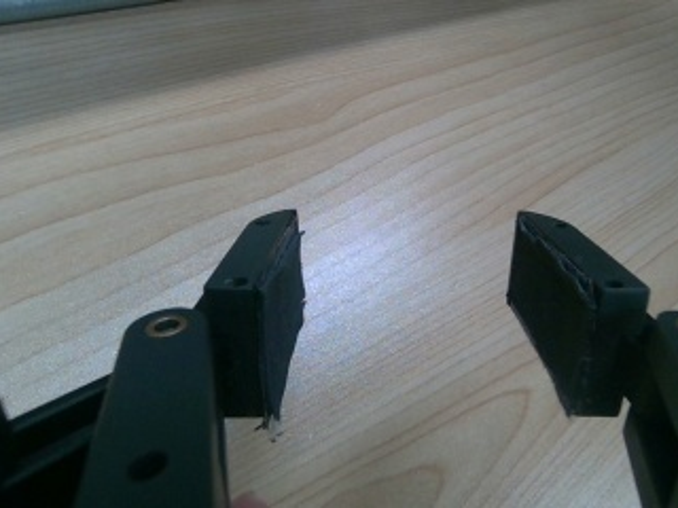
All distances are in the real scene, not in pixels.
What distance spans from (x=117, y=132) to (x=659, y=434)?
0.166m

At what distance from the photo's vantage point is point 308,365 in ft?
0.441

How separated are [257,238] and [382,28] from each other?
0.160 m

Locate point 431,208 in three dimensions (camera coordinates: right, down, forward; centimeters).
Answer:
(3.5, -1.7, 17.1)

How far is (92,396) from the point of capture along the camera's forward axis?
73 millimetres

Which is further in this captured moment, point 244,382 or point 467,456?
point 467,456

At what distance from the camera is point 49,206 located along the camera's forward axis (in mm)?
141

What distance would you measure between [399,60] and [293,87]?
55 mm

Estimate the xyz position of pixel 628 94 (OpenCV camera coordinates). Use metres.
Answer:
(0.158, -0.087, 0.237)

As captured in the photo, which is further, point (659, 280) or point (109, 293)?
point (659, 280)

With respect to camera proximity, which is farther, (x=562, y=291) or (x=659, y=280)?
(x=659, y=280)

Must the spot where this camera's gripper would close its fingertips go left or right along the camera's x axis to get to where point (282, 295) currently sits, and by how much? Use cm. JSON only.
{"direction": "left", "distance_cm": 3.0}

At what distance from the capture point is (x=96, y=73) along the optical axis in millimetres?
166

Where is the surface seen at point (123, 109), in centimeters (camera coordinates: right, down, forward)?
(-7.2, -4.9, 16.1)

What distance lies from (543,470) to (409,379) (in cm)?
4.9

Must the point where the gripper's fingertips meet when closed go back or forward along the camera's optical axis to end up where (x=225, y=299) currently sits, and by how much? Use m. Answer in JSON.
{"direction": "back", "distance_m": 0.032}

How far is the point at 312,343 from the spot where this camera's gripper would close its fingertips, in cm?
4.6

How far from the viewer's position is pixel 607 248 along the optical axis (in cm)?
18.1

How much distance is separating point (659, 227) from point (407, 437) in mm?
153

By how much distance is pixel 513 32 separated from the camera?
0.238m

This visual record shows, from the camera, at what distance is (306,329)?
13.9 cm

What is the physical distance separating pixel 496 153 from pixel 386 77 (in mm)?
58

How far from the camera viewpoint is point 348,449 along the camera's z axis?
126mm

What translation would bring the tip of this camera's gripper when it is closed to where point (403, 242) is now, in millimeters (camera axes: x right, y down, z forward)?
(4, -6, 51)

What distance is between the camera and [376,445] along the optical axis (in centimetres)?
12.8

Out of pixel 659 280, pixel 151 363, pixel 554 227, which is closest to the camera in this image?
pixel 151 363

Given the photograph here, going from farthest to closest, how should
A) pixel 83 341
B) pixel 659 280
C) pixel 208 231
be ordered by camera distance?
1. pixel 659 280
2. pixel 208 231
3. pixel 83 341
